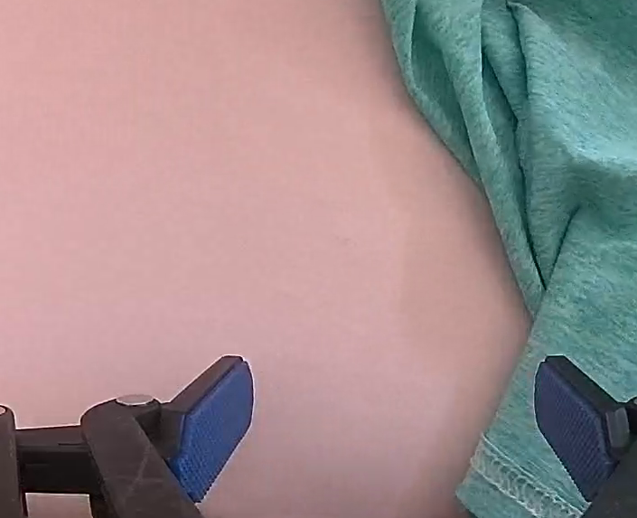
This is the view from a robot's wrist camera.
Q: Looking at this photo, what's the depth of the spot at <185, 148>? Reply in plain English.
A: It's 18.0 cm away.
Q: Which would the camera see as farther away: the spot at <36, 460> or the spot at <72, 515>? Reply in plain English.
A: Looks like the spot at <72, 515>.
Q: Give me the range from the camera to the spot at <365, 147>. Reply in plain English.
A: Close to 19.7 cm.
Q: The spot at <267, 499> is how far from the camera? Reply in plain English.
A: 16.8 cm, roughly.
